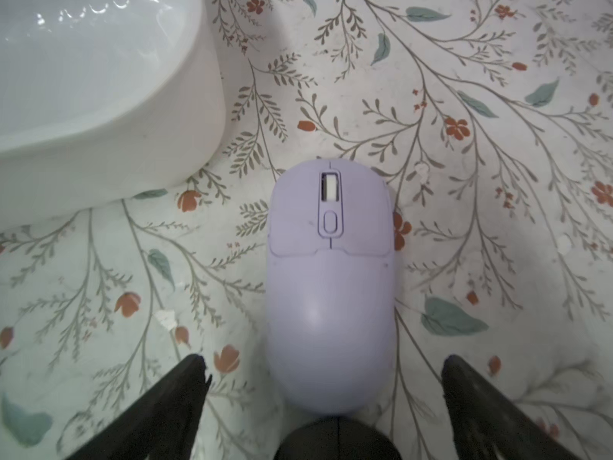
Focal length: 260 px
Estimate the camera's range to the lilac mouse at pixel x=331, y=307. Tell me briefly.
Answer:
Maybe 0.099m.
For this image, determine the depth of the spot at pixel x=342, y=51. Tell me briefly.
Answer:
Estimated at 0.174m.
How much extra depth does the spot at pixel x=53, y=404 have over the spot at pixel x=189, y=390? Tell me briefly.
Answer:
Close to 0.042m.
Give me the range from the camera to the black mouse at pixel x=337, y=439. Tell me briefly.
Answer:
The depth is 0.103m.
